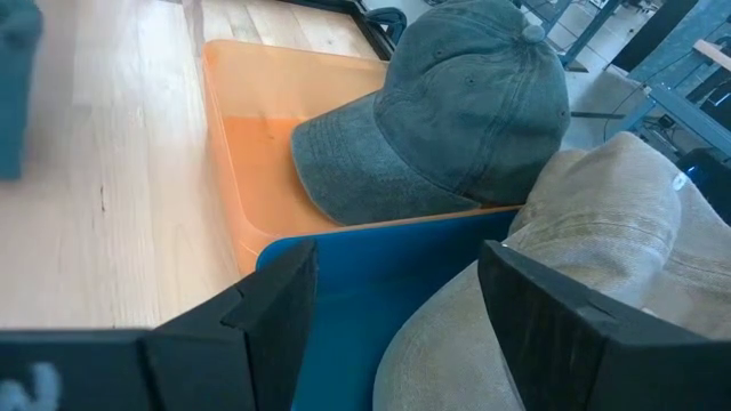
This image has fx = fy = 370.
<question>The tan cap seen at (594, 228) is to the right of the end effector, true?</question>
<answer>yes</answer>
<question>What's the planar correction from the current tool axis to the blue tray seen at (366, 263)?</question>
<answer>1.0 centimetres left; 6.5 centimetres down</answer>
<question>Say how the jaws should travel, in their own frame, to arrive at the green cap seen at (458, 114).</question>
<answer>5.3 centimetres right; 2.5 centimetres up; 16.0 centimetres forward</answer>
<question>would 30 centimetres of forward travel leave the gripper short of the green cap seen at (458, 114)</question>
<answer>no</answer>
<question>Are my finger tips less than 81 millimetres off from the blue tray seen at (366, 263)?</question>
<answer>no</answer>
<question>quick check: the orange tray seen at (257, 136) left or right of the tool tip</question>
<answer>left</answer>
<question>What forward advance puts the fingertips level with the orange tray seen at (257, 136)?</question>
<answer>approx. 23.3 centimetres</answer>
